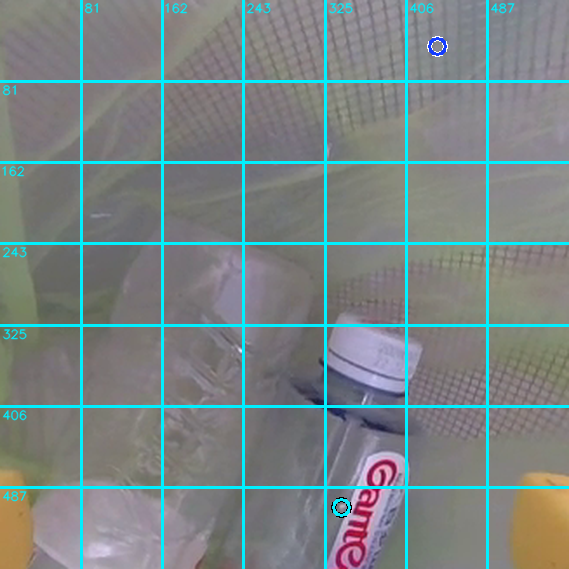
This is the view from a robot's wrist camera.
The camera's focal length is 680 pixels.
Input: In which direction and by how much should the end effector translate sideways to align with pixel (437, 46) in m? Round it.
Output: 0.04 m right
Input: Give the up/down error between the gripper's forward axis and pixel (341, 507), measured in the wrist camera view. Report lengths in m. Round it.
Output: 0.11 m down
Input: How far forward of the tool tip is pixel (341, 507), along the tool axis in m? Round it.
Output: 0.10 m
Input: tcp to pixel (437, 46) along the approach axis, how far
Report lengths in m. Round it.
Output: 0.10 m
